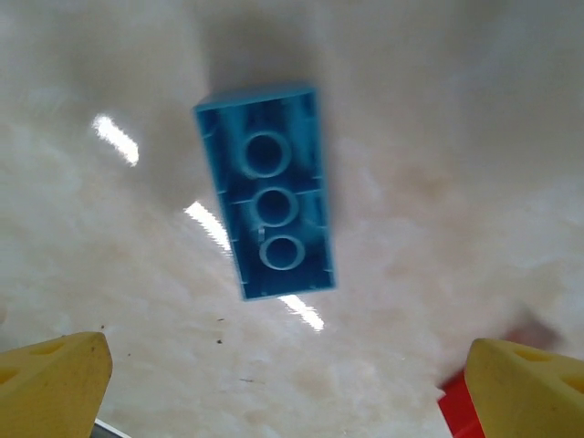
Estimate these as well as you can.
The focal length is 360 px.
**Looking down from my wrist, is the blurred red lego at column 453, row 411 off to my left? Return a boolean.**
False

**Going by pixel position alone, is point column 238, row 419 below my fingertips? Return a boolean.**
True.

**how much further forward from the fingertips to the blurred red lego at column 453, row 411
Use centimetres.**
4.5 cm.

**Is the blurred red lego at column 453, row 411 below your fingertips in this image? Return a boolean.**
True.

